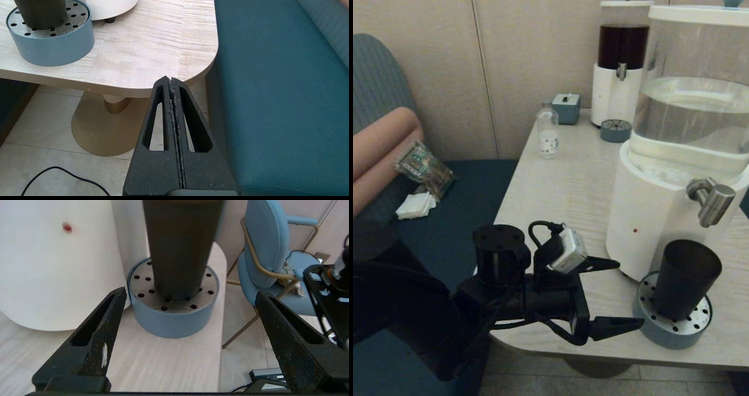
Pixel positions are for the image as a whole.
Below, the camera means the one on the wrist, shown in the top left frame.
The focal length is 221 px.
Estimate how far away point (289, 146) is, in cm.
59.9
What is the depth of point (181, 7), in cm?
43.8
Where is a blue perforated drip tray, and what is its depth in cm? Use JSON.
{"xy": [56, 47], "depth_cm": 30.8}
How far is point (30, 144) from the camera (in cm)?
101.6
